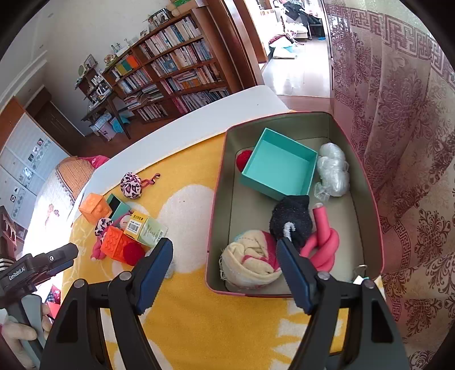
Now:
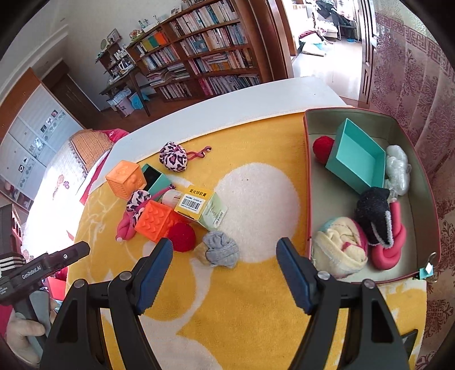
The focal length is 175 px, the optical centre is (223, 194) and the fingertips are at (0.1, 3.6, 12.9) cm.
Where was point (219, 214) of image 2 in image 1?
[159, 234]
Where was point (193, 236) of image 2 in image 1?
[141, 252]
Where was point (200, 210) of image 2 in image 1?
[138, 231]
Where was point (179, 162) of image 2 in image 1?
[133, 191]
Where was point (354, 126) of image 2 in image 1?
[275, 134]
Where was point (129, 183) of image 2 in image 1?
[96, 212]
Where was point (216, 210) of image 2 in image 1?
[155, 231]
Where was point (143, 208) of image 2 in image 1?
[106, 232]
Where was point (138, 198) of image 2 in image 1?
[102, 225]
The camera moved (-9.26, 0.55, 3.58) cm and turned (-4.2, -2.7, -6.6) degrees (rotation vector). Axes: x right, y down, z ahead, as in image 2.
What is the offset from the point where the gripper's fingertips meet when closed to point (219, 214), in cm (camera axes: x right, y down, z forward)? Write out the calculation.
In image 1: (159, 234)
Lens distortion: too large to triangulate
Depth ≈ 24.2 cm
Right of the camera = (x − centre x) × depth / focal length = (219 − 223) × 24.2 / 175 = -0.6 cm
Down from the camera = (y − centre y) × depth / focal length = (214 − 194) × 24.2 / 175 = 2.8 cm
From the fingertips = (right, down, depth) − fingertips = (-0.6, 2.8, 24.2) − (0.1, 3.6, 12.9) = (-0.7, -0.8, 11.3) cm
Between the fingers? no
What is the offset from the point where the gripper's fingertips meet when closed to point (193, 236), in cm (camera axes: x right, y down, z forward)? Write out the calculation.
In image 1: (141, 252)
Lens distortion: too large to triangulate
Depth ≈ 23.1 cm
Right of the camera ≈ -4.2 cm
Down from the camera ≈ 5.7 cm
From the fingertips = (right, down, depth) − fingertips = (-4.2, 5.7, 23.1) − (0.1, 3.6, 12.9) = (-4.3, 2.1, 10.2) cm
Between the fingers? no
